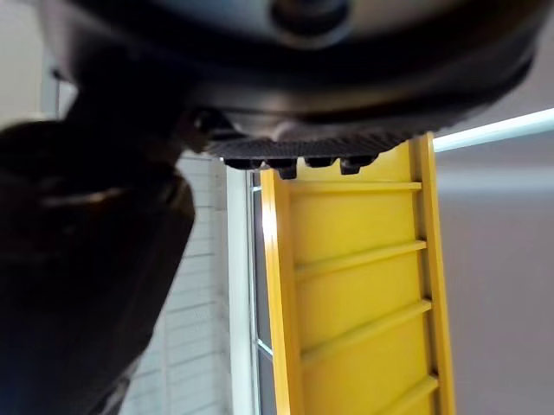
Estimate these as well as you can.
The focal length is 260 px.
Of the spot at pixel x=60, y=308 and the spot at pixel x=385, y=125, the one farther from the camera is the spot at pixel x=385, y=125.
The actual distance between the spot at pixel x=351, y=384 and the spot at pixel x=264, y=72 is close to 17.1 centimeters.
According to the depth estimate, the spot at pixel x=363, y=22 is 4.4 centimeters from the camera.
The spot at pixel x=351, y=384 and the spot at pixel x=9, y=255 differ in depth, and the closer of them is the spot at pixel x=9, y=255.
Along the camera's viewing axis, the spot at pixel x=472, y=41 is 4.6 centimeters out.
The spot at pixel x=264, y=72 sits 4.9 centimeters from the camera.
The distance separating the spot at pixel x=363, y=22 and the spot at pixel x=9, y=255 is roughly 6.5 centimeters.
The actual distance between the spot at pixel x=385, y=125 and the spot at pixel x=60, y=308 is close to 6.9 centimeters.
